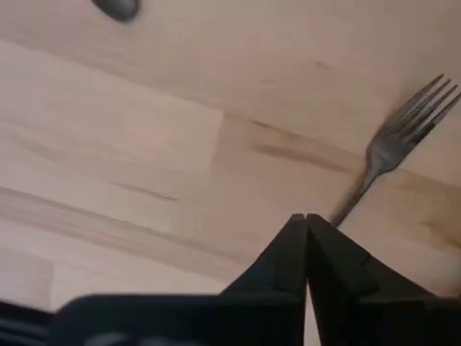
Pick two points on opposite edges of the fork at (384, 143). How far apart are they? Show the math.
Physical span ≈ 2.5 cm
Opposite edges: (375, 135), (402, 160)
Apparent span = √((402 - 375)² + (160 - 135)²) = 37 px
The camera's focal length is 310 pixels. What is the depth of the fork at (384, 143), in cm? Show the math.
Depth = focal length × physical span / apparent span = 310 × 2.5 / 37 = 20.9 cm
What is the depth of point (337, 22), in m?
0.187
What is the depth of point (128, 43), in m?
0.191
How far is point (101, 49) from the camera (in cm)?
19.2
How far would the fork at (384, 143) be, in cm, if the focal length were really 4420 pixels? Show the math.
Depth = focal length × physical span / apparent span = 4420 × 2.5 / 37 = 298.6 cm
